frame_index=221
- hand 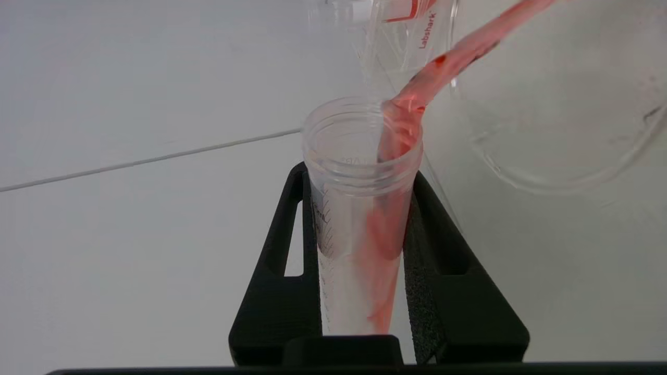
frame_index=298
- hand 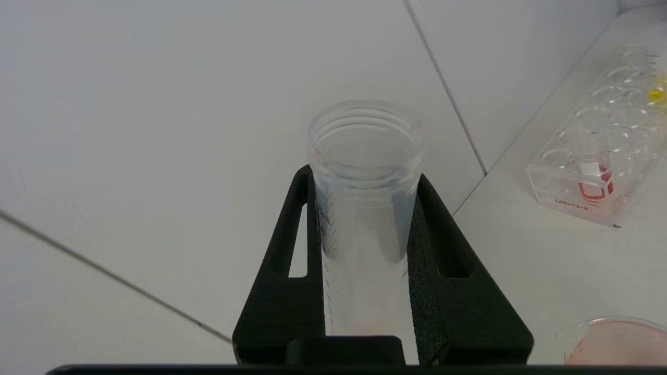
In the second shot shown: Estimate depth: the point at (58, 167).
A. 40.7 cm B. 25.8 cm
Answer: B. 25.8 cm
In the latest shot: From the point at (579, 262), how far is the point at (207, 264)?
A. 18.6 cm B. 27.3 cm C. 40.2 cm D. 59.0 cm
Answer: C. 40.2 cm
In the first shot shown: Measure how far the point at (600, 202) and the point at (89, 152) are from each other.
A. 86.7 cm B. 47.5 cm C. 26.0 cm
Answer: B. 47.5 cm
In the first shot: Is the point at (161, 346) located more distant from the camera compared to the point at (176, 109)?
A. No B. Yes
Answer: A. No
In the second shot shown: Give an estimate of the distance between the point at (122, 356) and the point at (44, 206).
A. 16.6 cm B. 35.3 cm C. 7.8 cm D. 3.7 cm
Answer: A. 16.6 cm
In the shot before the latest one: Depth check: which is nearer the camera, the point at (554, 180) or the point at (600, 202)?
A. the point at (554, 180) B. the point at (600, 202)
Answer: B. the point at (600, 202)
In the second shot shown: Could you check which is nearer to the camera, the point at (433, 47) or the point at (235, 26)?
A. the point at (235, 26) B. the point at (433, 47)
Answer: A. the point at (235, 26)
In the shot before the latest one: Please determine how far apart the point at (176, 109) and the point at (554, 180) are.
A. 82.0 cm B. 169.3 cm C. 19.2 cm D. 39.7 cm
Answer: D. 39.7 cm
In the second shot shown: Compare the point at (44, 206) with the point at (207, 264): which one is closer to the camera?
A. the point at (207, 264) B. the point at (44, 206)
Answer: B. the point at (44, 206)
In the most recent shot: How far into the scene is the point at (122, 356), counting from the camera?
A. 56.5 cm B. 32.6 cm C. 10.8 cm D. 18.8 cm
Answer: B. 32.6 cm
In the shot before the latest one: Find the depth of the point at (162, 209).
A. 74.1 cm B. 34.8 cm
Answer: B. 34.8 cm
